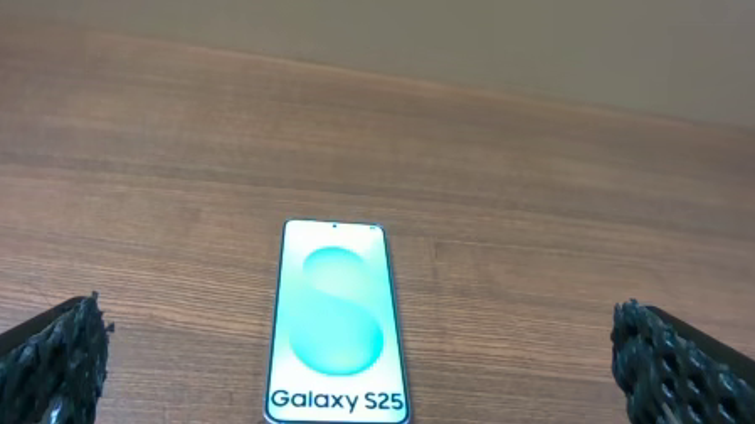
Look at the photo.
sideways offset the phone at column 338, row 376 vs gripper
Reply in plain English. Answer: Best guess: 1.6 cm left.
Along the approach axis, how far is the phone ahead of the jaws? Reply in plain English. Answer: Around 12.1 cm to go.
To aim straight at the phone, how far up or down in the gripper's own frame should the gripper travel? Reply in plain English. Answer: Around 15.6 cm down, I think.
